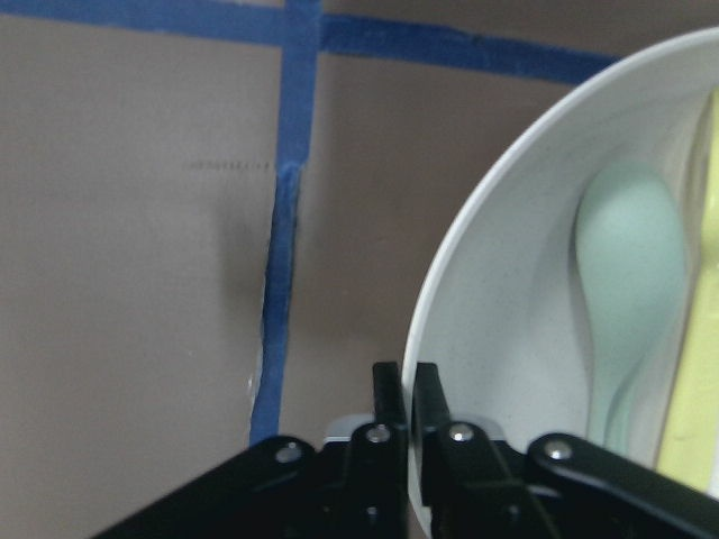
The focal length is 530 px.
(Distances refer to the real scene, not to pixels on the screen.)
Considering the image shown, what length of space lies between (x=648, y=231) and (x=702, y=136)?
0.033m

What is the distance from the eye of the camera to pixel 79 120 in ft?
0.476

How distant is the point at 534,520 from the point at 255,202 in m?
0.115

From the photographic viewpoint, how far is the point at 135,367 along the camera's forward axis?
17.2 cm

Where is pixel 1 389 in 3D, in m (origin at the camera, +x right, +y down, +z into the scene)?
(-0.119, 0.039, 0.169)

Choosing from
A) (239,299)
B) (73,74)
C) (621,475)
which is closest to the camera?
(621,475)

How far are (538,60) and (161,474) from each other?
18.6cm

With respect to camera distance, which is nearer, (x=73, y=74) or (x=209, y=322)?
(x=73, y=74)

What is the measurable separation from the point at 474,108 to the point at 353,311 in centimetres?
7.4

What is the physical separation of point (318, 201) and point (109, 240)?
2.50 inches

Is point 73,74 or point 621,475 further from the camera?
point 73,74

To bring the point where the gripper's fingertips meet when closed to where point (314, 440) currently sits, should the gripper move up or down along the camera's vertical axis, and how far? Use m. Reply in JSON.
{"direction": "down", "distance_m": 0.024}

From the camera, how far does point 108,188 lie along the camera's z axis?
152mm

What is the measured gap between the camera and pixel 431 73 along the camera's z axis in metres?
0.152

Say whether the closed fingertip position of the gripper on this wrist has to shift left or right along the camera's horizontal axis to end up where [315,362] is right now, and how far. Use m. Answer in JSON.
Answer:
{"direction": "left", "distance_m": 0.030}

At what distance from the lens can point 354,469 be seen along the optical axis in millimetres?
96

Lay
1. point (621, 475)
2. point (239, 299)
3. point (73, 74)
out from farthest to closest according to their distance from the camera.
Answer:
1. point (239, 299)
2. point (73, 74)
3. point (621, 475)

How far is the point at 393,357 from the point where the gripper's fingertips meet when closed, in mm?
24

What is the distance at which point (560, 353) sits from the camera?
0.580 feet

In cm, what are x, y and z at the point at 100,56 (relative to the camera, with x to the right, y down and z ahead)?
(-7.2, -5.7, 14.0)

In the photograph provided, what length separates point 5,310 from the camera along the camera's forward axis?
0.526 ft

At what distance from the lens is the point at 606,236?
0.157m

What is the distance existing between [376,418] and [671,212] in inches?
4.31

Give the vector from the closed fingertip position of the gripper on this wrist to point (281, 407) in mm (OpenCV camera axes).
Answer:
(-42, 10, 24)

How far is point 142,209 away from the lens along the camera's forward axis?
15.5 cm

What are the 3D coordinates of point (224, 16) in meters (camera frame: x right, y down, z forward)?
(-0.039, -0.068, 0.141)
